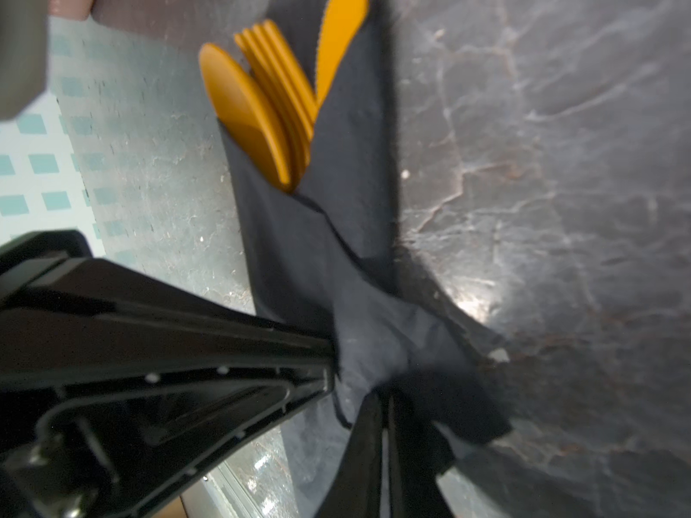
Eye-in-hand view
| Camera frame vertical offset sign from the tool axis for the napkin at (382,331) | up |
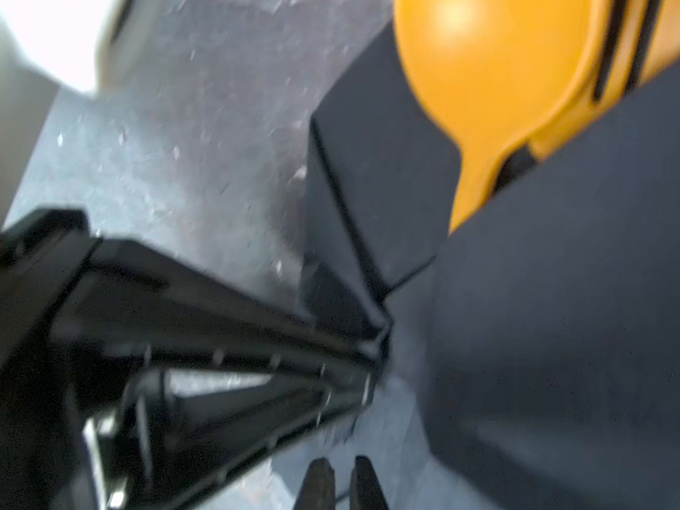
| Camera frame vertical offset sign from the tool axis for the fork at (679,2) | up |
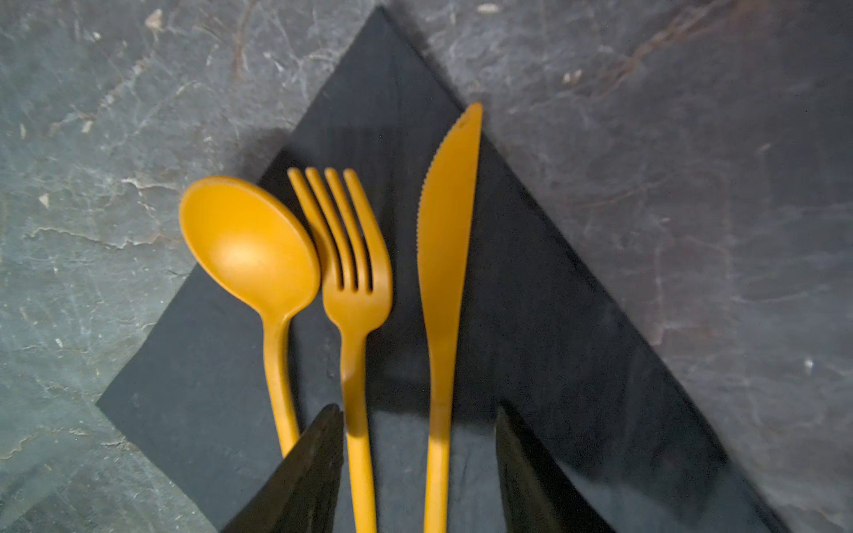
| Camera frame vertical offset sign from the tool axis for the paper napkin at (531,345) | up |
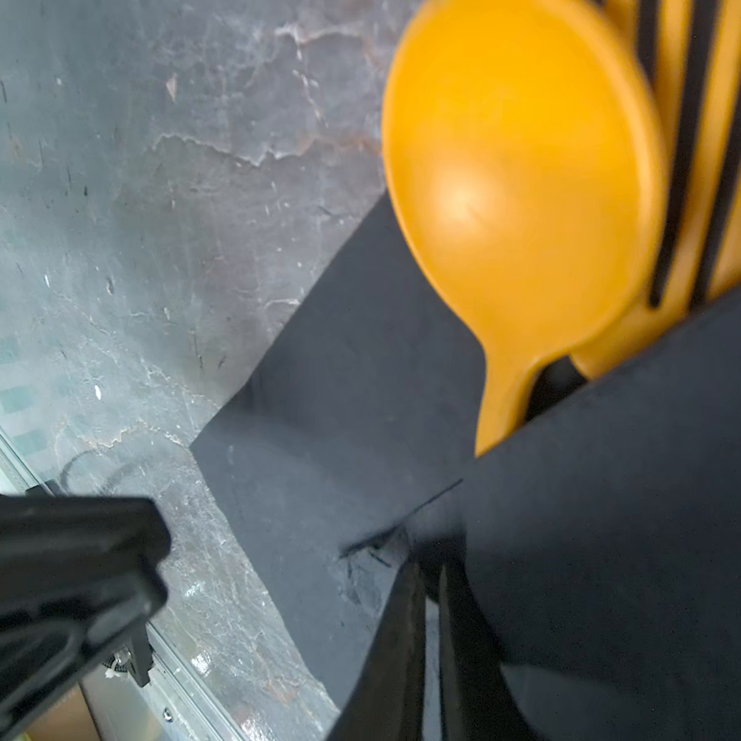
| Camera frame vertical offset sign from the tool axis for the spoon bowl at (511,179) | up |
